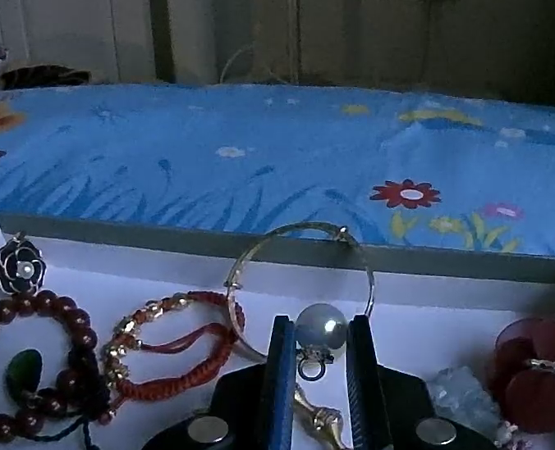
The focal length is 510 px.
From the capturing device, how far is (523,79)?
0.810 metres

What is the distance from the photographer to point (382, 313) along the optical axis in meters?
0.213

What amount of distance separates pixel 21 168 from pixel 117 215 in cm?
11.8

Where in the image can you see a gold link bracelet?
(327,432)

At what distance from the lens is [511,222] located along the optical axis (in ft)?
0.886

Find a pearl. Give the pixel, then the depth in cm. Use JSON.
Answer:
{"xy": [321, 325], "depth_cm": 12.4}

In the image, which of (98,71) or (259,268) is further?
(98,71)

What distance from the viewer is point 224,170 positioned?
1.097 ft

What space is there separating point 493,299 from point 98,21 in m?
0.952

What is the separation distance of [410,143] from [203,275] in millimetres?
195

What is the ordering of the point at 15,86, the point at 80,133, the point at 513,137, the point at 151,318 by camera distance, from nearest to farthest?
the point at 151,318 < the point at 513,137 < the point at 80,133 < the point at 15,86

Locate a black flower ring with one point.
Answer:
[20,272]

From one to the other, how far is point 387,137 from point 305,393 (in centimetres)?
22.9

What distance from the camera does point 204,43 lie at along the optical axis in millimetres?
894

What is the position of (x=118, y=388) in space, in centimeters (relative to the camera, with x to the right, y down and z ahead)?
(-6.3, 6.4, 18.6)

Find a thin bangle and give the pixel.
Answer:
(299, 280)

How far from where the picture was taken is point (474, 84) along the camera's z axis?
2.752 ft

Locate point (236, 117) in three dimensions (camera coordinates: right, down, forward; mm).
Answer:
(-34, -85, 398)

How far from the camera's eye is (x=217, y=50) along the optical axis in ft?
3.018

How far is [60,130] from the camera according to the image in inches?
15.58

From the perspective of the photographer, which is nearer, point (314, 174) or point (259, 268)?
point (259, 268)

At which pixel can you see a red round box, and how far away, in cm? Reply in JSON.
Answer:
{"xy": [541, 375], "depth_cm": 15.3}

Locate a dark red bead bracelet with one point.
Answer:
[20,366]
